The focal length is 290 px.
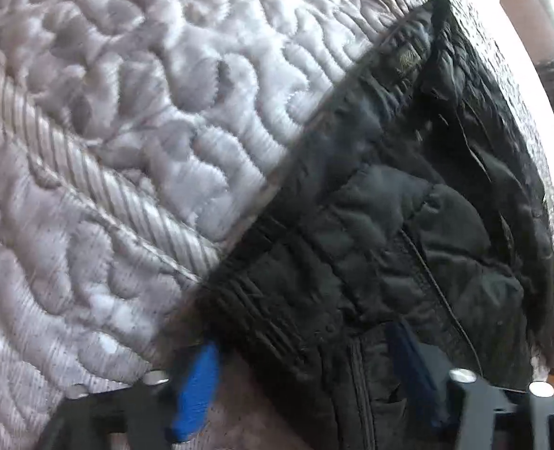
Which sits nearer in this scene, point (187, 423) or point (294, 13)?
point (187, 423)

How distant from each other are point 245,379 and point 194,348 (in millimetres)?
43

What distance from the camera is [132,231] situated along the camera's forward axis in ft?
0.312

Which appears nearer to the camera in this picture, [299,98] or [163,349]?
[163,349]

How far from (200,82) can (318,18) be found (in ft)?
0.276

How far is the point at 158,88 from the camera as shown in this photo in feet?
0.313

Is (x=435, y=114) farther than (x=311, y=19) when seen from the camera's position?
Yes

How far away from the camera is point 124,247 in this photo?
9.4 cm

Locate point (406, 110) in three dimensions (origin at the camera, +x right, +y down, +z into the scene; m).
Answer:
(0.082, -0.077, 0.166)

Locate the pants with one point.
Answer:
(381, 229)

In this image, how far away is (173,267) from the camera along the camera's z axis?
10.1 centimetres

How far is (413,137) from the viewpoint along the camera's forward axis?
0.554 ft

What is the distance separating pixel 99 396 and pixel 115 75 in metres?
0.108

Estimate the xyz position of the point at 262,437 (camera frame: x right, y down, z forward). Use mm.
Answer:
(-10, 104, 115)

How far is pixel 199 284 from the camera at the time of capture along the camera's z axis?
0.347 feet

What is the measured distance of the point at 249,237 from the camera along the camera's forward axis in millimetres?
116

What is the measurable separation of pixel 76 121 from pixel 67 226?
0.124 feet

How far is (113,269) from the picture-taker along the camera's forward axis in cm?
9.2
